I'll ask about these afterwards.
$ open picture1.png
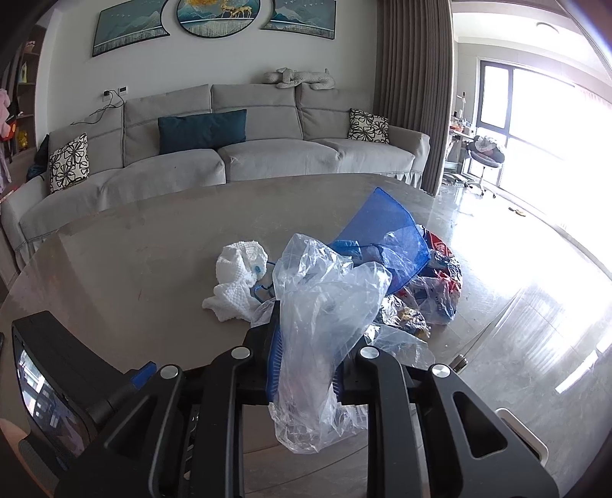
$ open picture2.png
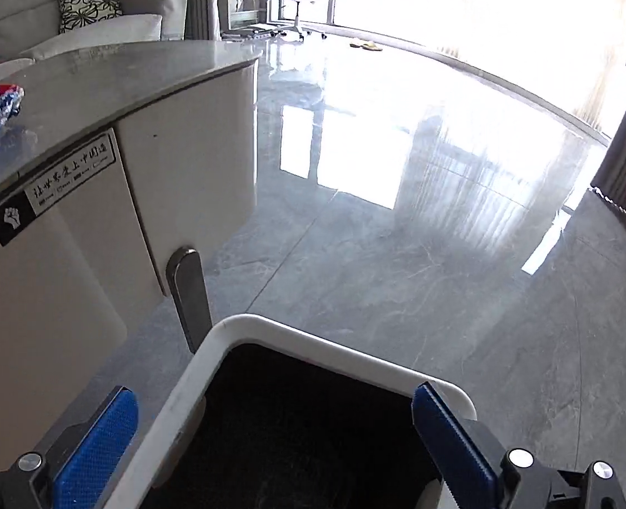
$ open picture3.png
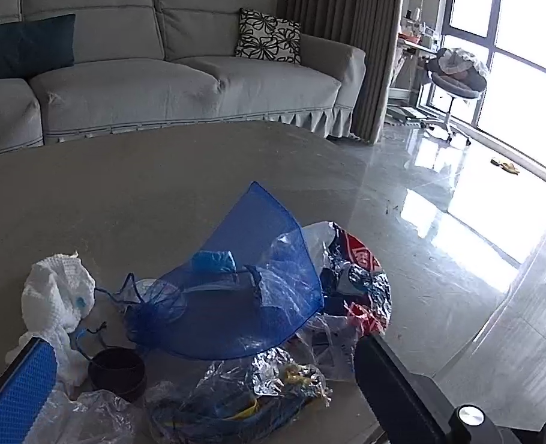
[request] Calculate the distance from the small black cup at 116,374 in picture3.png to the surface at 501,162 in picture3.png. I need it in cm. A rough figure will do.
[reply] 333 centimeters
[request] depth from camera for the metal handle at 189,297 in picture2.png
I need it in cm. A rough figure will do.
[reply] 41 centimeters
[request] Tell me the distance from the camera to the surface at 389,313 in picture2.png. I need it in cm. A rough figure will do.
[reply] 61 centimeters
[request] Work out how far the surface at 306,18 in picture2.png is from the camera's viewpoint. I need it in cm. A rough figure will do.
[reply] 315 centimeters
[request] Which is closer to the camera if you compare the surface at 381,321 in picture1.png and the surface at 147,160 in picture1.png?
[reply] the surface at 381,321 in picture1.png
